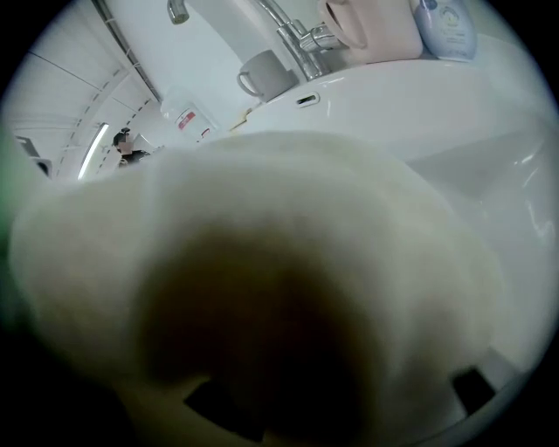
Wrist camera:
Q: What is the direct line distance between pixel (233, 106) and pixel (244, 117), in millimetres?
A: 221 millimetres.
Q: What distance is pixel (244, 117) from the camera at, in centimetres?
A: 35.9 centimetres.
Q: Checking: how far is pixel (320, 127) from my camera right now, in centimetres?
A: 18.4 centimetres.
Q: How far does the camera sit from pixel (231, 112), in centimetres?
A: 51.1 centimetres.
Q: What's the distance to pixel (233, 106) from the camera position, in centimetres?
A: 46.6 centimetres.
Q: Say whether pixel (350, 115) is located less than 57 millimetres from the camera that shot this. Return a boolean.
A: False
